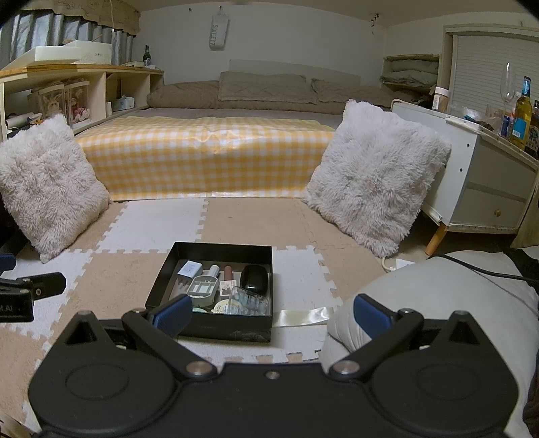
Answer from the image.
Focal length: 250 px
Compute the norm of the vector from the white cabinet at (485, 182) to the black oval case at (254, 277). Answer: 23.8 inches
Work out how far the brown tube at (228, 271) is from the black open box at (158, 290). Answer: 5.8 inches
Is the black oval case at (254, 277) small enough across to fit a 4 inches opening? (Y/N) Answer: Y
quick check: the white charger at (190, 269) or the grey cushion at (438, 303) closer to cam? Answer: the grey cushion
